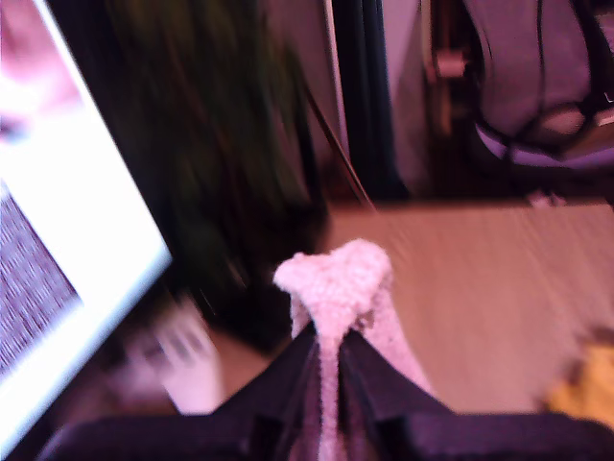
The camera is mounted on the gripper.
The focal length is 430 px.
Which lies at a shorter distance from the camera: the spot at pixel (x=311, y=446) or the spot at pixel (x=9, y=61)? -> Going with the spot at pixel (x=311, y=446).
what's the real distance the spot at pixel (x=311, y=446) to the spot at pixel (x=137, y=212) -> I'd say 33.1 centimetres.
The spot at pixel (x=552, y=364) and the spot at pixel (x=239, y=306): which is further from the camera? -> I'd go with the spot at pixel (x=239, y=306).
